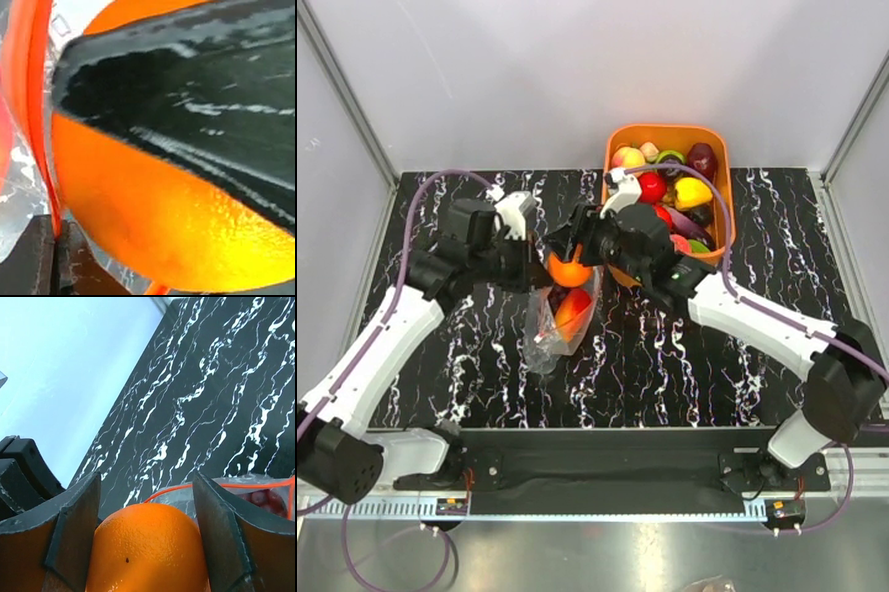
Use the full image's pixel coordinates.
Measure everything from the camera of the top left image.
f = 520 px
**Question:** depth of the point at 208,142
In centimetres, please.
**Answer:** 8.0 centimetres

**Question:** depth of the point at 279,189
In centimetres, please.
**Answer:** 8.6 centimetres

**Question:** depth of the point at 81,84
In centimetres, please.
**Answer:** 7.3 centimetres

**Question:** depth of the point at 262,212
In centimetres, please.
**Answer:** 8.8 centimetres

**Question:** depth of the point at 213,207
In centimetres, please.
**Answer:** 10.6 centimetres

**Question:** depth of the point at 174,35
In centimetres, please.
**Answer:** 6.9 centimetres

